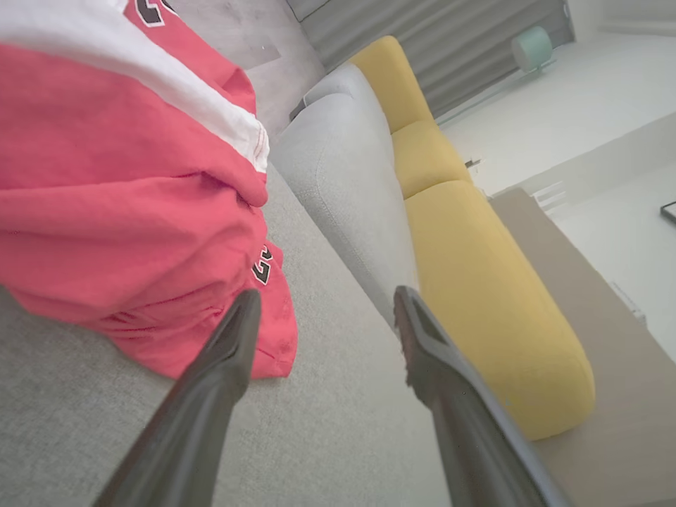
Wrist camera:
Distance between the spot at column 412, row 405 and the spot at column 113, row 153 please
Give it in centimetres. 43.6 cm
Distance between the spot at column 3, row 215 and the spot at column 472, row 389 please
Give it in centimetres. 13.1 cm
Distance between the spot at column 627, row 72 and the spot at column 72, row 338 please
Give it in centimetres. 309.4 cm
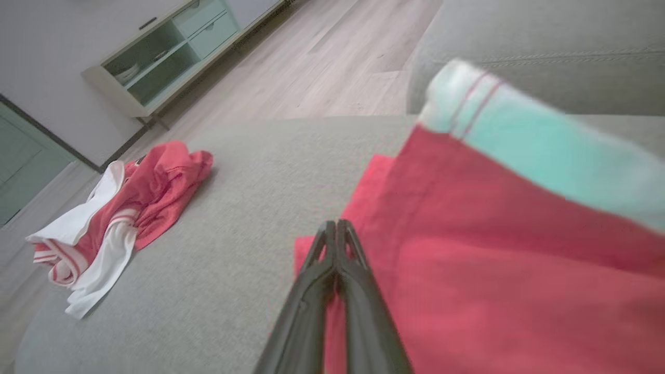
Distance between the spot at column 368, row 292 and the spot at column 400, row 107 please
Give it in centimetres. 93.6 cm
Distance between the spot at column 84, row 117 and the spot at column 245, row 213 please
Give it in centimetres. 208.8 cm
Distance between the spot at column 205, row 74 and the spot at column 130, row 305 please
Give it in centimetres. 245.0 cm
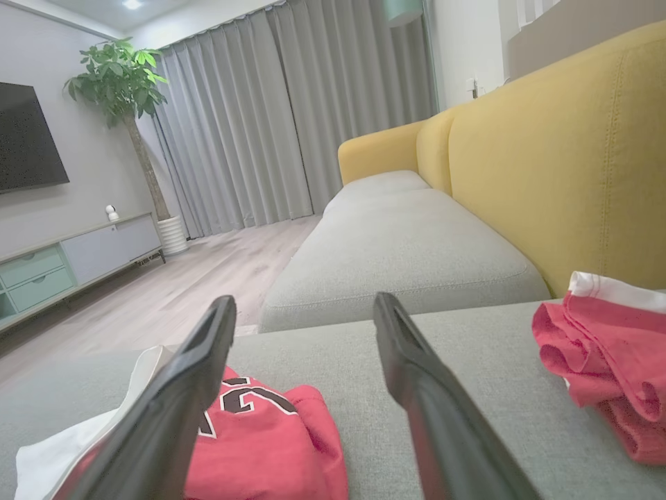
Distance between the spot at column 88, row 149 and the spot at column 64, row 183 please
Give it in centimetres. 52.8 cm
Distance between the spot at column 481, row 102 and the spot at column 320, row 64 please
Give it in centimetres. 284.2 cm
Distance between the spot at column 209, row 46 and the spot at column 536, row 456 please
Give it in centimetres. 430.9 cm
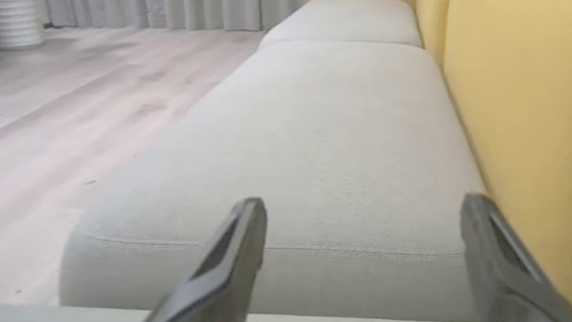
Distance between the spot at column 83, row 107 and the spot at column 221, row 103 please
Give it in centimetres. 136.7 cm
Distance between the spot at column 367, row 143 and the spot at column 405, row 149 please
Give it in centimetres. 5.9 cm
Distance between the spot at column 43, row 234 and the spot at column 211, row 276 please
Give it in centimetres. 130.7 cm
